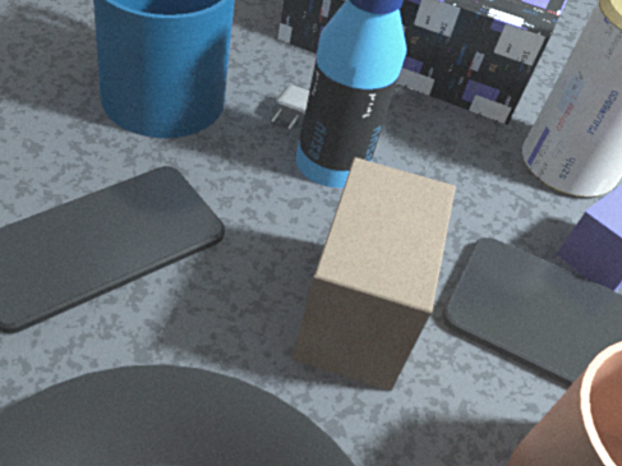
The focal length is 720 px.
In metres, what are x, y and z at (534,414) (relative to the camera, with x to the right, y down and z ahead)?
(0.116, 0.095, 0.389)

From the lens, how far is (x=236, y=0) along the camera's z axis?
24.05 inches

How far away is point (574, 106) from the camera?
469 millimetres

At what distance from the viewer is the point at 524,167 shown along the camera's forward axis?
1.716 feet

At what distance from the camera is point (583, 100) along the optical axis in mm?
463

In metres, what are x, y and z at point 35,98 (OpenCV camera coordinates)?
(-0.191, -0.093, 0.490)

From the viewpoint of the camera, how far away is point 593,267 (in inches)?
17.91

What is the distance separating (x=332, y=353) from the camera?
0.37 metres

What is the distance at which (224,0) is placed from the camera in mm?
439

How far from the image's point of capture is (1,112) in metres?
0.48

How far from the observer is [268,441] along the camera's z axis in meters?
0.34

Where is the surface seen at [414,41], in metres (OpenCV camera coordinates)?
(0.073, -0.137, 0.537)
